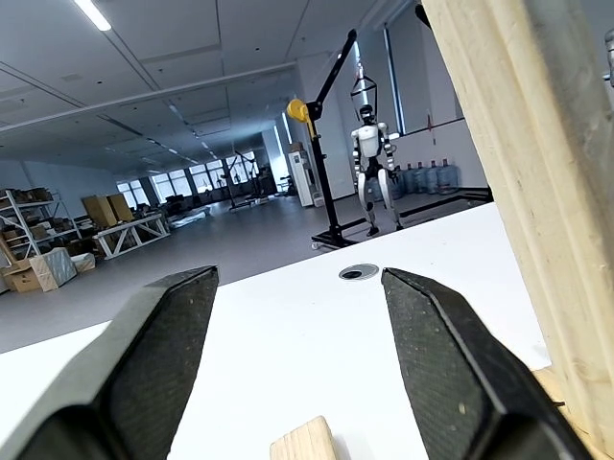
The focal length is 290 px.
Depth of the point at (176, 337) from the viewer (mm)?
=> It's about 70 mm away.
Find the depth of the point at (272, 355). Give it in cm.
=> 28.3 cm or so.
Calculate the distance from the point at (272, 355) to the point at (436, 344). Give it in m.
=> Roughly 0.241 m.
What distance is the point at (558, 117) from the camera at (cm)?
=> About 7.6 cm from the camera.
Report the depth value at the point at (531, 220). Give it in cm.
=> I'd say 9.8 cm.
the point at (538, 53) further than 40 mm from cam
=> Yes
